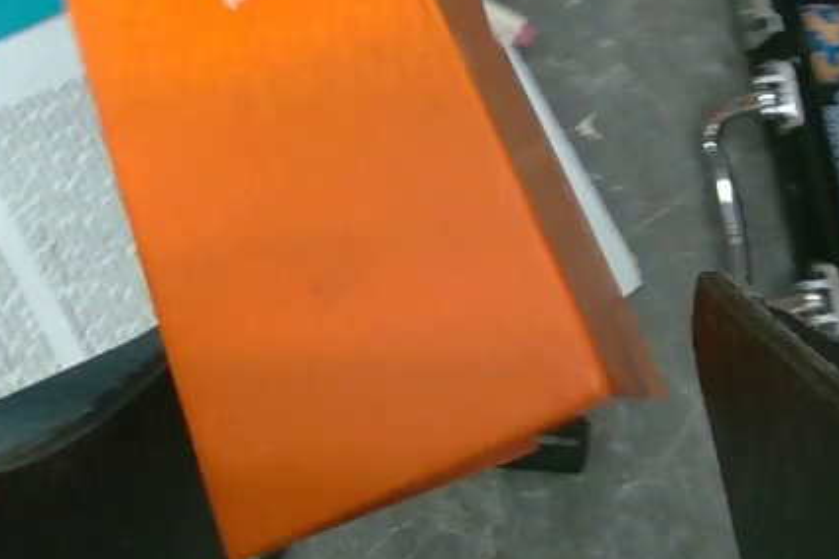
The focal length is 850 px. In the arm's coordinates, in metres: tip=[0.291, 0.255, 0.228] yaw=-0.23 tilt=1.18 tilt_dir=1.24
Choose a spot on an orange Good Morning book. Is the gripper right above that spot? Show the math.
Orange Good Morning book: pixel (400, 327)
Going straight down, the gripper lands at: (363, 372)
Offset right in the image ≈ -0.023 m (measured in the arm's xy plane; from this camera angle, the point appears right of the landing spot)
Offset up in the image ≈ -0.015 m (measured in the arm's xy plane; from this camera angle, the point appears above the landing spot)
Image right, in the arm's axes = (cos(yaw), sin(yaw)) = (cos(-0.23), sin(-0.23)) = (0.974, -0.228)
Image up, in the arm's axes = (-sin(yaw), cos(yaw)) = (0.228, 0.974)
Move = offset right × image right + offset up × image up = -0.023 × (0.974, -0.228) + (-0.015) × (0.228, 0.974) = (-0.026, -0.009) m
New position = tip + move = (0.291, 0.255) + (-0.026, -0.009) = (0.265, 0.246) m
Length of the move = √((-0.026)² + (-0.009)²) = 0.028 m
Lined up (within 0.02 m)? 0.028 ≥ 0.02, so no
